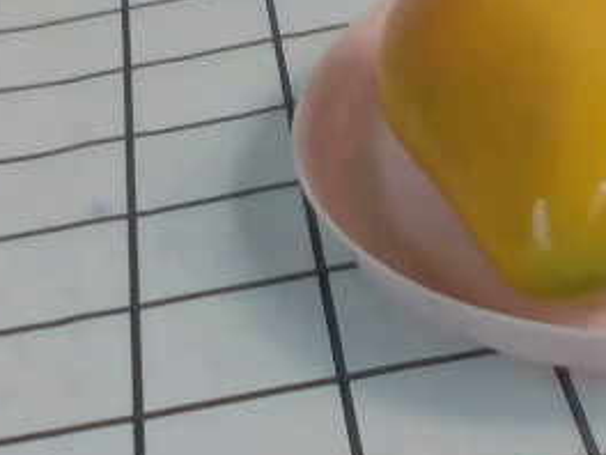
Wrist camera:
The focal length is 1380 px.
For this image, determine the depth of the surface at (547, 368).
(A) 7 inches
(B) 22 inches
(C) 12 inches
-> C
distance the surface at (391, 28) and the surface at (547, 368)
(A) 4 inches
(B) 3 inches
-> A
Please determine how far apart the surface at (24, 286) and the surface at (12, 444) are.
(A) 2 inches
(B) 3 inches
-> A
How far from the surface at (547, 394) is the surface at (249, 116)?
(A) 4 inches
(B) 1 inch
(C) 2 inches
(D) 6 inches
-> D
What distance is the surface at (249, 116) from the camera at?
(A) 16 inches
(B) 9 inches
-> A
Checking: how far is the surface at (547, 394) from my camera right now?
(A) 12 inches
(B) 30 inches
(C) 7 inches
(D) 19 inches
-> A
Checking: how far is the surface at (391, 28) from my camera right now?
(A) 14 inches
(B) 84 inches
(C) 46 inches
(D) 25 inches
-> A
